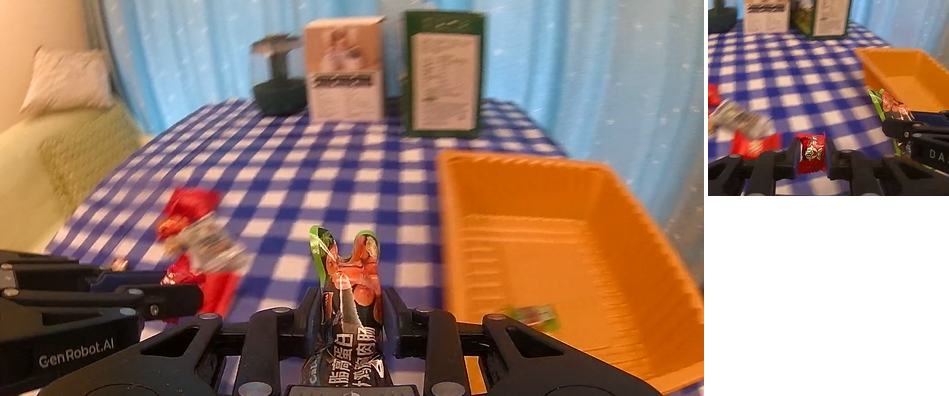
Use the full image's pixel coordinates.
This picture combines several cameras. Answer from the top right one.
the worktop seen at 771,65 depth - 40.4 cm
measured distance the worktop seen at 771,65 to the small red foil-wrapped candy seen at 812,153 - 30.9 cm
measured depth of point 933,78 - 42.2 cm
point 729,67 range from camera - 37.4 cm
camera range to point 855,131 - 30.3 cm
